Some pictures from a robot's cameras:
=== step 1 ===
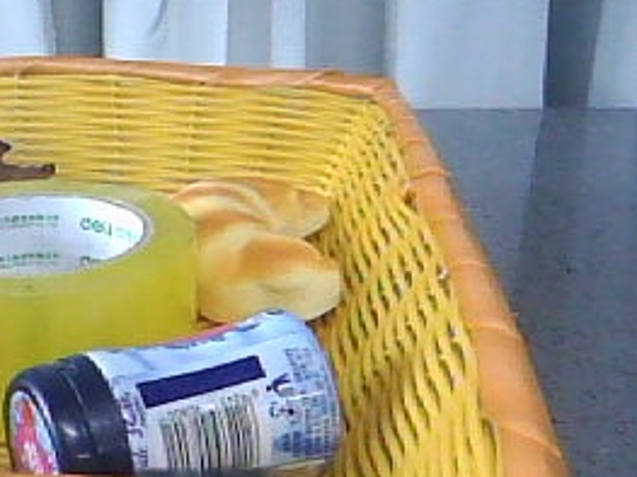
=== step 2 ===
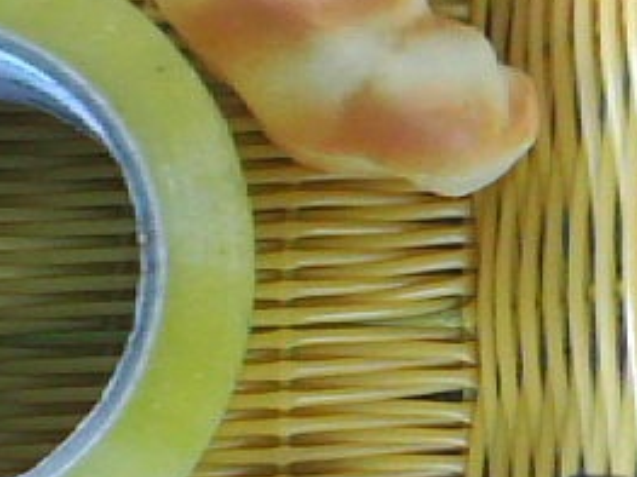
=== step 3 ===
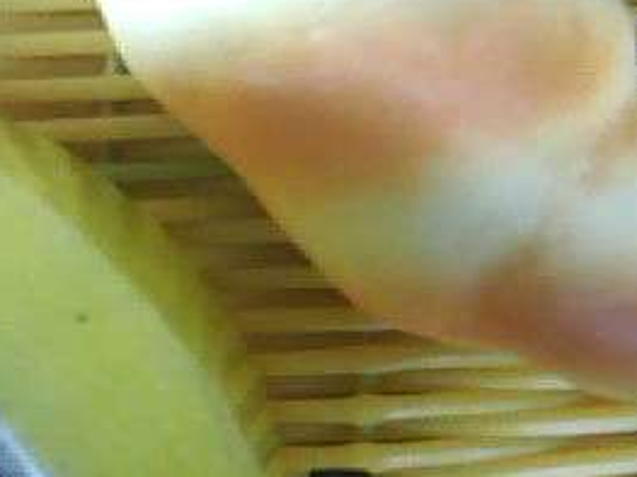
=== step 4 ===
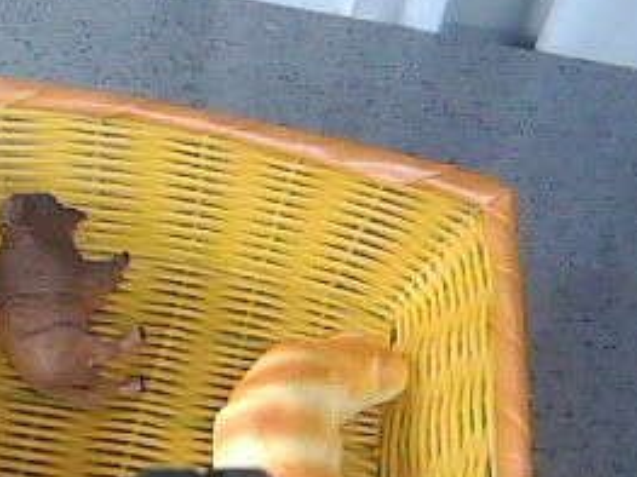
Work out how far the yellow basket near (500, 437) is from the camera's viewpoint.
43.7cm
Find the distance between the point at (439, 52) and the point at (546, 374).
21.5cm
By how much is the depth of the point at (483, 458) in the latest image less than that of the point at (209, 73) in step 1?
13.3cm
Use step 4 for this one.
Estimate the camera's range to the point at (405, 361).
49.9cm
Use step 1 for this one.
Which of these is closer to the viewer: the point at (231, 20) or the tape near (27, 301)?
the tape near (27, 301)
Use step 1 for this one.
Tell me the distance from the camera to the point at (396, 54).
76.2cm
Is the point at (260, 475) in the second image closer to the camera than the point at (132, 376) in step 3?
no
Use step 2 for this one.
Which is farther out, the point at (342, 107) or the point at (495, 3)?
the point at (495, 3)
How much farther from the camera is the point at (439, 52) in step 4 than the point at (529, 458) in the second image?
44.9cm
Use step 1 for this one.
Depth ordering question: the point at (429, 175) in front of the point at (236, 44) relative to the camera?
yes
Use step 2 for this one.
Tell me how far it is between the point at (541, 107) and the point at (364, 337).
5.5cm
